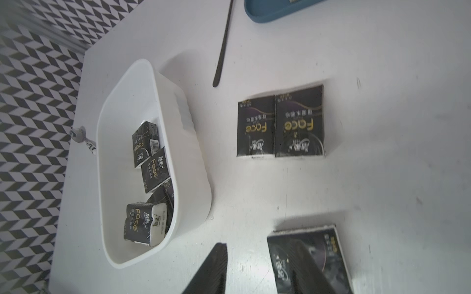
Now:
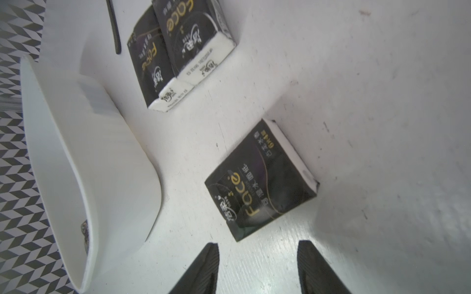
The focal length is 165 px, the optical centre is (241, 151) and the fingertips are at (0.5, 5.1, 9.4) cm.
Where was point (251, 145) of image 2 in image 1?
[320, 242]
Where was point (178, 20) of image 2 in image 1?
[296, 128]
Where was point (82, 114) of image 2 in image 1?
[177, 127]
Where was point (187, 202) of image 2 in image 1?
[230, 232]
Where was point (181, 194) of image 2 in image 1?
[227, 222]
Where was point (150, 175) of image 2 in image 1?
[208, 196]
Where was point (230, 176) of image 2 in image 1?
[294, 250]
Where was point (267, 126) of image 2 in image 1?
[337, 237]
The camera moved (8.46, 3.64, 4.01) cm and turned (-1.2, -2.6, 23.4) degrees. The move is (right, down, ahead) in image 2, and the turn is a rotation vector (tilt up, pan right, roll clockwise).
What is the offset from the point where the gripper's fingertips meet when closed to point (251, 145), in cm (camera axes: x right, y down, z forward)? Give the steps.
In image 1: (320, 242)
Lens distortion: small
Without the rotation = (320, 242) rotated by (1.2, 2.6, -23.4) degrees = (358, 199)
Parallax in x = 358 - 251 = 107 px
Pixels from centre = 358 - 241 = 117 px
Depth = (focal length × move right - pixels from centre × move ahead) / parallax = (165 × 8.46 - 117 × 4.01) / 107 = (1395.9 - 469.17) / 107 = 926.73 / 107 = 8.7 cm
Right of the camera = (x - centre x) × depth / focal length = (251 - 241) × 8.7 / 165 = 0.5 cm
Down from the camera = (y - centre y) × depth / focal length = (145 - 151) × 8.7 / 165 = -0.3 cm
From the fingertips = (right, down, depth) - fingertips = (0.5, -0.3, 8.7) - (0.5, 5.1, 9.4) = (0.0, -5.4, -0.7) cm
Between the fingers? no
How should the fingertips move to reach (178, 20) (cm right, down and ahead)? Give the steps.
In image 1: (296, 128)
Lens distortion: small
Without the rotation = (296, 128) rotated by (1.2, 2.6, -23.4) degrees = (290, 102)
Parallax in x = 290 - 178 = 112 px
Pixels from centre = 290 - 241 = 49 px
Depth = (focal length × move right - pixels from centre × move ahead) / parallax = (165 × 8.46 - 49 × 4.01) / 112 = (1395.9 - 196.49) / 112 = 1199.41 / 112 = 10.7 cm
Right of the camera ≈ -4.1 cm
Down from the camera ≈ -8.0 cm
From the fingertips = (right, down, depth) - fingertips = (-4.1, -8.0, 10.7) - (0.5, 5.1, 9.4) = (-4.6, -13.1, 1.3) cm
Between the fingers? no
